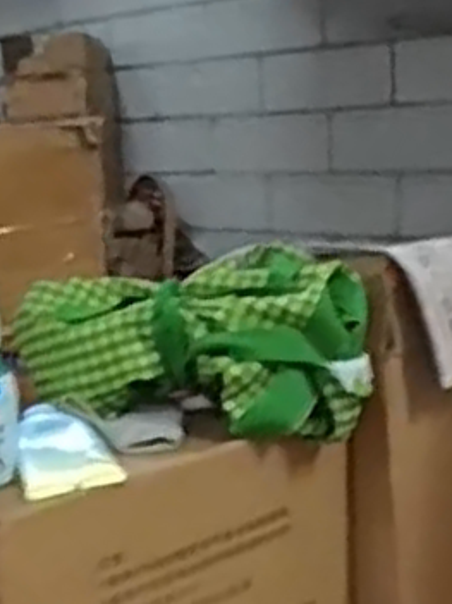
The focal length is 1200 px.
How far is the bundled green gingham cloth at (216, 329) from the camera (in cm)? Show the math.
Opposite edges: (13, 324), (366, 336)
Real size: about 22.3 cm
Apparent size = sqrt((366 - 13)^2 + (336 - 324)^2) = 353 px
Depth = focal length * real size / apparent size = 1200 * 22.3 / 353 = 75.8 cm
